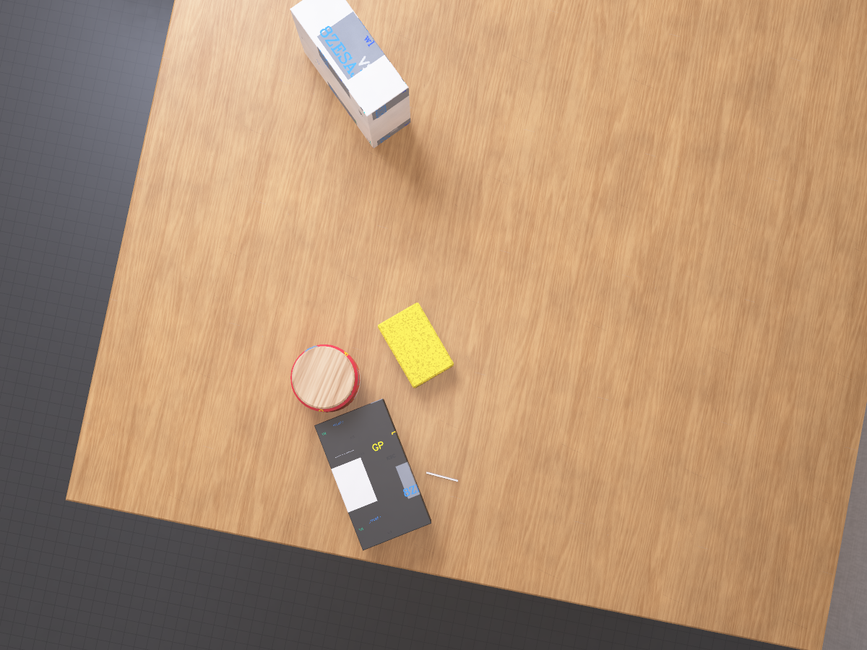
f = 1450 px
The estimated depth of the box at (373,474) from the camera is 1.80 meters.
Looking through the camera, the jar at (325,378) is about 1.77 meters away.
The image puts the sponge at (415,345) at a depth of 1.84 meters.
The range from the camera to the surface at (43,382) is 2.73 meters.
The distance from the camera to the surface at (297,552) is 2.71 meters.
